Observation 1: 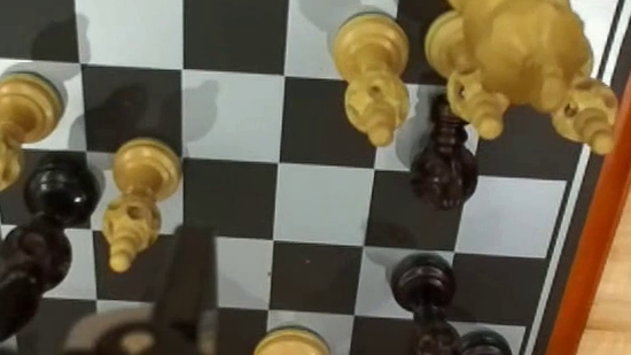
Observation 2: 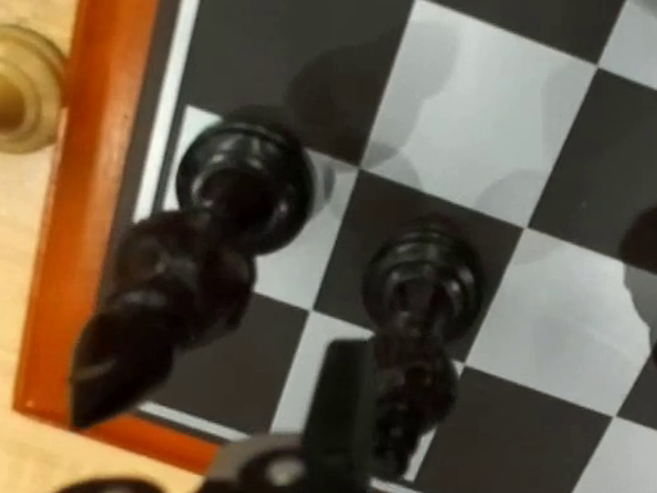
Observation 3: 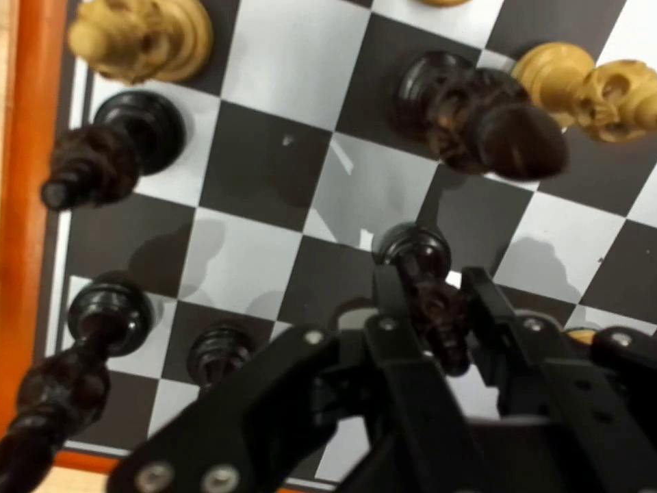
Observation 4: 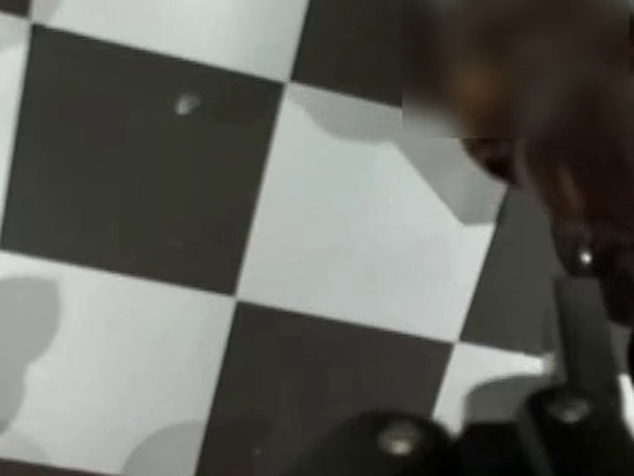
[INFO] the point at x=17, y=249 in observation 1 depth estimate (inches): 11.7
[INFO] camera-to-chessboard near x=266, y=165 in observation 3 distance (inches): 7.1
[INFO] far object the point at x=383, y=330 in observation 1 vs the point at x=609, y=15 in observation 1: point at x=383, y=330 in observation 1
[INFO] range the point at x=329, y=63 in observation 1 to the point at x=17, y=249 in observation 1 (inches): 5.2
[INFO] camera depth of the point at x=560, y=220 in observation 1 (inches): 14.1
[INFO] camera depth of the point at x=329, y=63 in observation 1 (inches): 12.6
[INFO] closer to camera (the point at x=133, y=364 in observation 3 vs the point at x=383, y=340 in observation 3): point at x=383, y=340 in observation 3
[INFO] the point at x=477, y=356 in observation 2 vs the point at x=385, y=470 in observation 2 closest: point at x=385, y=470 in observation 2
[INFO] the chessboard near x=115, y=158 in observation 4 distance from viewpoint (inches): 7.5
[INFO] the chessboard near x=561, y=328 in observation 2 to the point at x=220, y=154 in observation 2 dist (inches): 3.4
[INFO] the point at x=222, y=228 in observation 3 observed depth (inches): 7.4
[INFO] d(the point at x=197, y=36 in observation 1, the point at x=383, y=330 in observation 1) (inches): 6.4
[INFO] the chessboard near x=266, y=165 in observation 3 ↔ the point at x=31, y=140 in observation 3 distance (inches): 3.2
